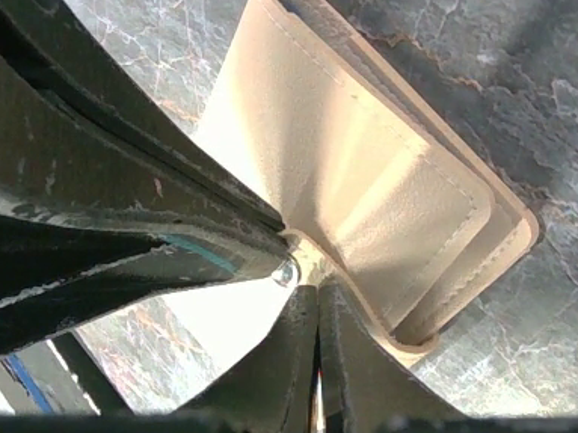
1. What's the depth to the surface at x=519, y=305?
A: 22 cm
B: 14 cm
B: 14 cm
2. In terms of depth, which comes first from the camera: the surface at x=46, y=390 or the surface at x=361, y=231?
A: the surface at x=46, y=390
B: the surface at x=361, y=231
B: the surface at x=361, y=231
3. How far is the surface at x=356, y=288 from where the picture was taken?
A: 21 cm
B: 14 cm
B: 14 cm
